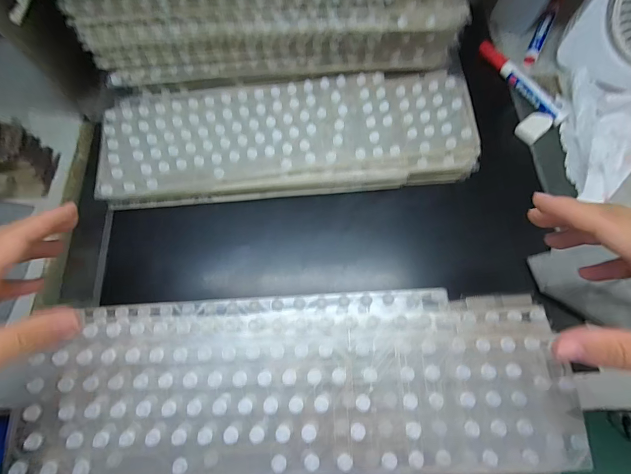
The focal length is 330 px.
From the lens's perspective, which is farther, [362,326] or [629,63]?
[629,63]

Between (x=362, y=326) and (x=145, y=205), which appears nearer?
(x=362, y=326)

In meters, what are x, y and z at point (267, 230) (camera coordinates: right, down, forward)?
(-0.053, -0.007, 0.366)

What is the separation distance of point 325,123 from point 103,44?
0.854ft

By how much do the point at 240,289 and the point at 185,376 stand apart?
10.4 cm

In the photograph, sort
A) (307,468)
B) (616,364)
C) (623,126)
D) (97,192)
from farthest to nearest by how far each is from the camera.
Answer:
(623,126), (97,192), (307,468), (616,364)

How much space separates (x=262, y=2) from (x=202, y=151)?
0.161 metres

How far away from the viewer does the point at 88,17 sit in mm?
344

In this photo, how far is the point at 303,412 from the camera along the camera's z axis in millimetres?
247

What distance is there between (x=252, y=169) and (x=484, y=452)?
0.316m

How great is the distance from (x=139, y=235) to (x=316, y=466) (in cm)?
28.6

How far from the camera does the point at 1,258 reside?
0.203 metres

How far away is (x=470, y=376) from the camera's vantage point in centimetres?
25.2

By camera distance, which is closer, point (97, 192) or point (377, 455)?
point (377, 455)

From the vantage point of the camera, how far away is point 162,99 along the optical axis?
1.281 ft

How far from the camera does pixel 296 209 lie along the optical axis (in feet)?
1.218

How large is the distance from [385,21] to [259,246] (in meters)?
0.271

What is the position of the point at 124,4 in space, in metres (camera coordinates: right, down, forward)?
(-0.191, -0.233, 0.335)

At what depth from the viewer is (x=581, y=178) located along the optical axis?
36.5 centimetres

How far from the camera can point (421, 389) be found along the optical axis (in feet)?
0.821

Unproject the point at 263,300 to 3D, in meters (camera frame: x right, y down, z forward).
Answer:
(-0.045, 0.055, 0.286)

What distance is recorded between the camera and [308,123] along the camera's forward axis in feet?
1.208

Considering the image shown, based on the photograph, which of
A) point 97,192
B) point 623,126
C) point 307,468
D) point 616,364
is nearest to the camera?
point 616,364
